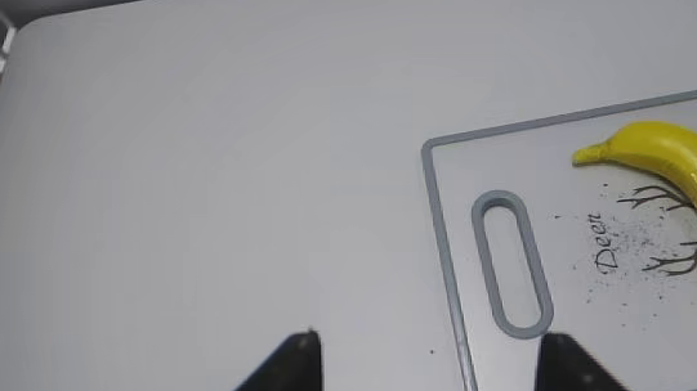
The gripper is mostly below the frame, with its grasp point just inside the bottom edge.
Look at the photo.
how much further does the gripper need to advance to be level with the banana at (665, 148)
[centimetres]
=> About 32.2 centimetres.
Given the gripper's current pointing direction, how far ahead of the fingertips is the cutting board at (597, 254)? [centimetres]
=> About 29.5 centimetres.
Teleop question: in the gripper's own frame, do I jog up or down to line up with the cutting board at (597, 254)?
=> Down.
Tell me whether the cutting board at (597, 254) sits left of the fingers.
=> No.
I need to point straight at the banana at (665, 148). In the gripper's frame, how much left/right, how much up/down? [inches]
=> 6.5 inches to the right, then 1.5 inches down.
